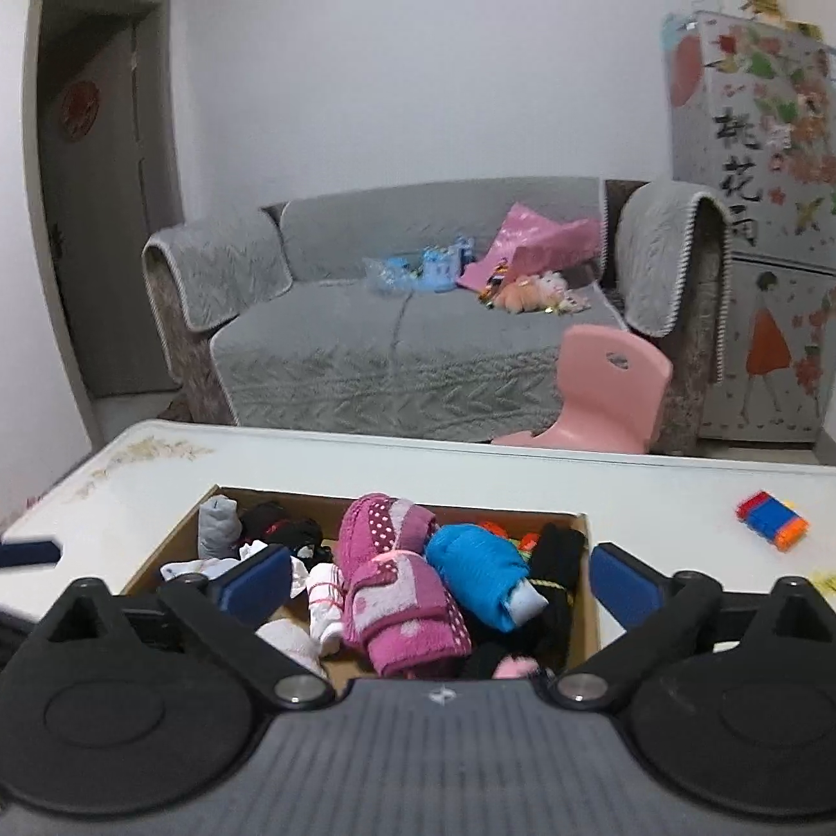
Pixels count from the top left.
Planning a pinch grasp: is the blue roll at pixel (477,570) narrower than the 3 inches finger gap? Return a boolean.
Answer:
True
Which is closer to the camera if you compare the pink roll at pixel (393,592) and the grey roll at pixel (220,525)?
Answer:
pink roll
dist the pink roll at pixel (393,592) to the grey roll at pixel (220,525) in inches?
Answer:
6.4
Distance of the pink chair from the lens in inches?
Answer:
34.0
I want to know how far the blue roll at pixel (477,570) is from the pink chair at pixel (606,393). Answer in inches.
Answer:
27.2
